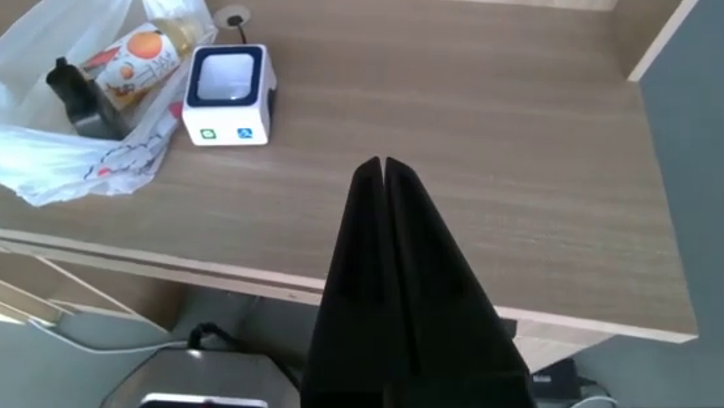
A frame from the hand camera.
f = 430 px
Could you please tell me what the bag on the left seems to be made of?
Thin, translucent white plastic
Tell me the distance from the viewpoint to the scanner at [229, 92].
490 mm
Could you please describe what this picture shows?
A black two-fingered gripper is seen from above over a wood-grain counter, with a white box-shaped payment scanner and a plastic bag holding a bottle with orange fruit on its label and a black object at the upper left.
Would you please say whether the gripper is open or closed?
The gripper appears to be closed, with its two fingertips close together.
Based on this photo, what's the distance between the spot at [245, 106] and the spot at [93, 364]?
968 mm
